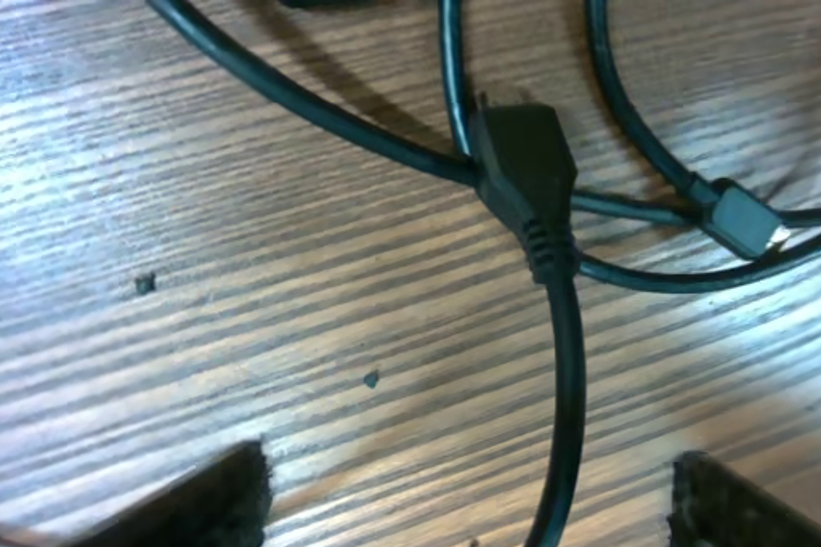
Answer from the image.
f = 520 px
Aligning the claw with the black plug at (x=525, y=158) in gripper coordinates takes 1.1 cm to the right and 4.8 cm up.
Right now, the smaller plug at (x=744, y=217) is 10.7 cm from the gripper tips.
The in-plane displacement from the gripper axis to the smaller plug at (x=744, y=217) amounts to 7.6 cm to the right and 2.6 cm up.
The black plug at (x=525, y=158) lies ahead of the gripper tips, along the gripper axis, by 4.5 cm.
